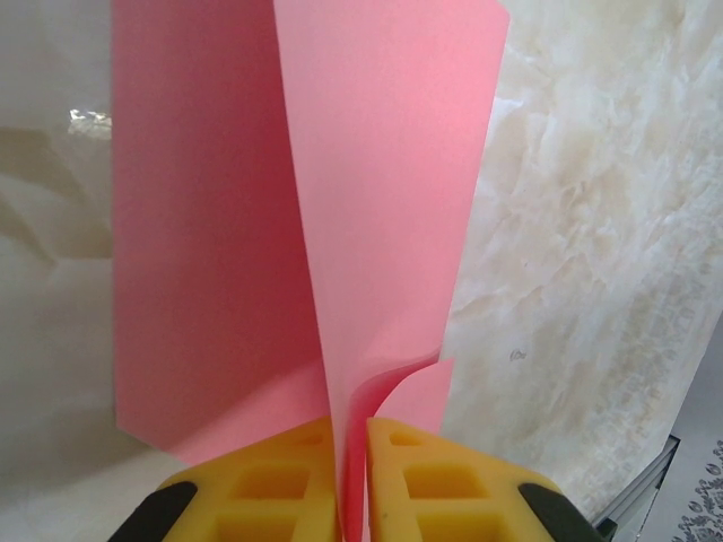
**What depth does the camera see point (37, 434) at? I need it in meters. No need to be exact.**
0.08

**Is point (593, 287) farther from the camera than point (516, 90), or is it the other way around?**
point (593, 287)

**Given point (62, 386) and point (454, 140), return the one farther from the camera.**
point (454, 140)

**What is the true 3D distance from point (454, 140) to point (137, 349)? I need it in meters. No need to be exact.**
0.09

